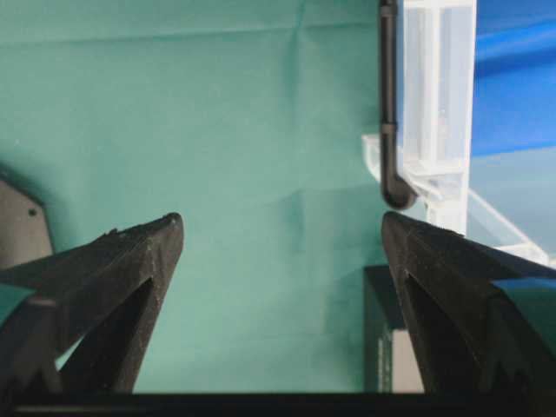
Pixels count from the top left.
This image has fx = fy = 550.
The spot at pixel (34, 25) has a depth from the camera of 35.7 centimetres.
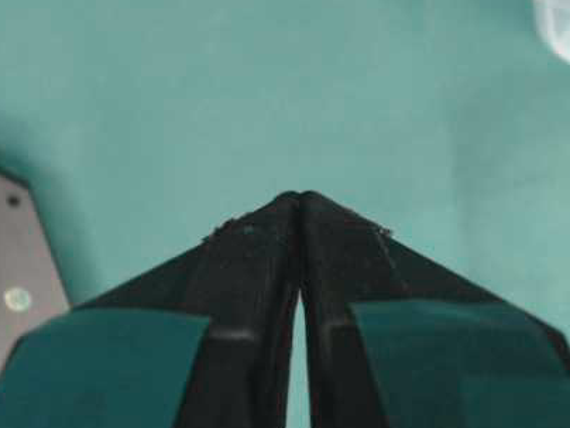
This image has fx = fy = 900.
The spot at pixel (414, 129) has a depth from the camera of 40.8 centimetres.
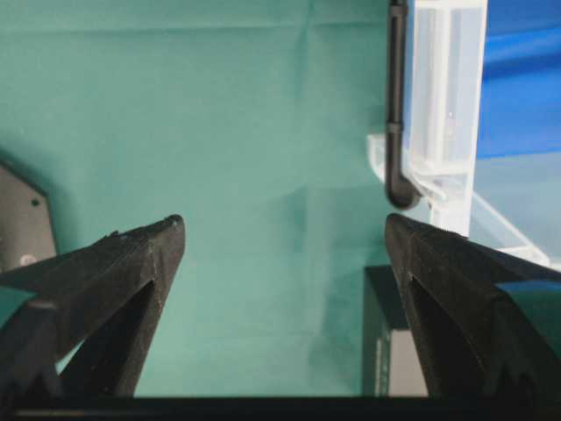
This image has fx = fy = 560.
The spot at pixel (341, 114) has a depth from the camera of 39.8 centimetres.
